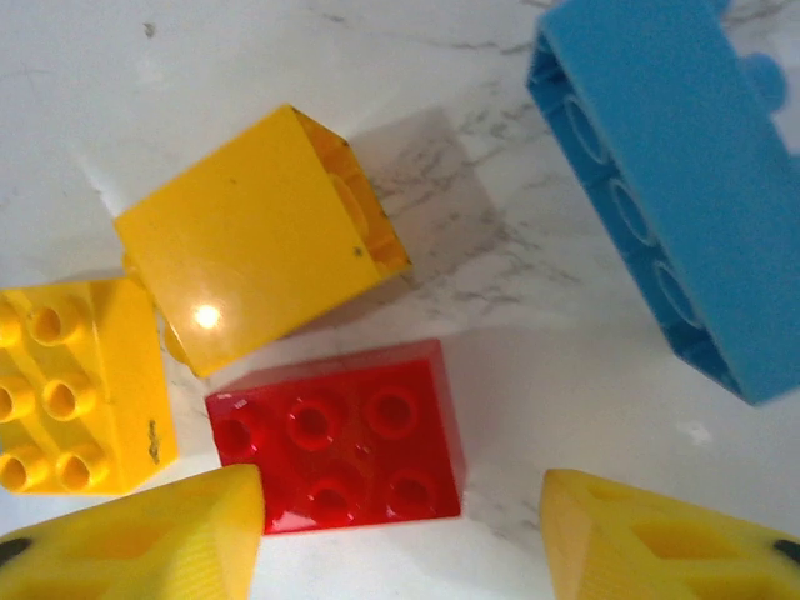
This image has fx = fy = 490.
Were the red lego at (351, 436) and the blue lego at (656, 113) swapped, would the camera then see the red lego at (351, 436) to the right or left of the blue lego at (656, 113)? Answer in JSON. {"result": "right"}
If the column index for the blue lego at (656, 113) were accidentally copied from the red lego at (351, 436), would it be too small or too large, with columns numbered left to right? Answer in JSON. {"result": "too small"}
